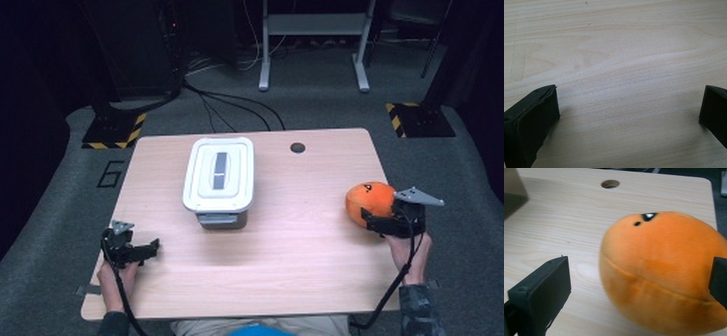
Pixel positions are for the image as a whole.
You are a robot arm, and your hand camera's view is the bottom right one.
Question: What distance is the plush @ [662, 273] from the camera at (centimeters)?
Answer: 9

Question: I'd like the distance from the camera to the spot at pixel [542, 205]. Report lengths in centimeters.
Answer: 36

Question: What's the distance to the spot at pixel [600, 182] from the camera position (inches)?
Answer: 16

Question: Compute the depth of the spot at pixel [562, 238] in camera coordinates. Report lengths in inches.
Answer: 11

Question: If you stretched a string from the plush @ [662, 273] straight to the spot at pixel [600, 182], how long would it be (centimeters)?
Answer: 39

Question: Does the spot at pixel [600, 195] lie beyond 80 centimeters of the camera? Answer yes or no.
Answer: No

